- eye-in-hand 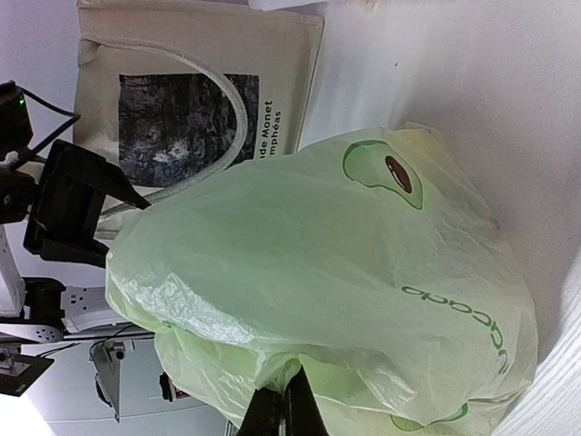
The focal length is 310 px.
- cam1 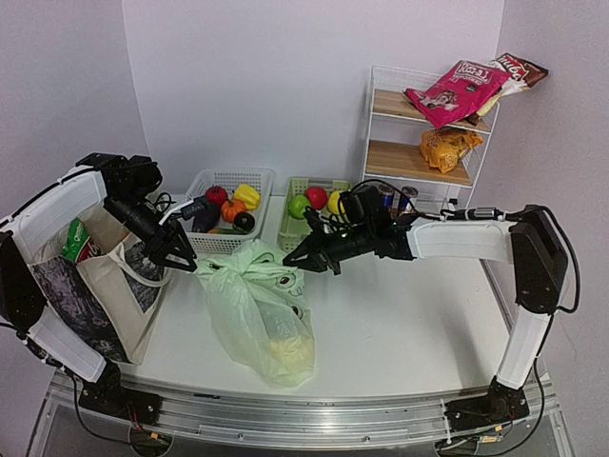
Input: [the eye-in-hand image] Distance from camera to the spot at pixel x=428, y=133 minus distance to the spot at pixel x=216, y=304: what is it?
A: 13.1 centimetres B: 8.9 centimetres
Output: A
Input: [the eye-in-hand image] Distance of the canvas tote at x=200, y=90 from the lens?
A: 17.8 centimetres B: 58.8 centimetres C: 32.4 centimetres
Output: C
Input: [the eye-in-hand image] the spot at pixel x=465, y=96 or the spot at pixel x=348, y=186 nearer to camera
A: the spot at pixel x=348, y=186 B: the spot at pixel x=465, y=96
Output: A
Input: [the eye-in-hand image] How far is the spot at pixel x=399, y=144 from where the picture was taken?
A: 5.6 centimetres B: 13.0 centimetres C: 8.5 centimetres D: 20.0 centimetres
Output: D
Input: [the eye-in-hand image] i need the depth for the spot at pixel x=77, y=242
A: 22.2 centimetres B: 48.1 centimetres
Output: A
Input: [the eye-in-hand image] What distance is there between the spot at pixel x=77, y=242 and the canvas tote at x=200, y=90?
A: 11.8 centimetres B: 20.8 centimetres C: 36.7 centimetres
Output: B
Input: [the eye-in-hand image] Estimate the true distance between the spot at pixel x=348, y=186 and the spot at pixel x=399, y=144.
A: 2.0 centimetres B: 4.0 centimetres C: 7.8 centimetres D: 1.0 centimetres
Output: C
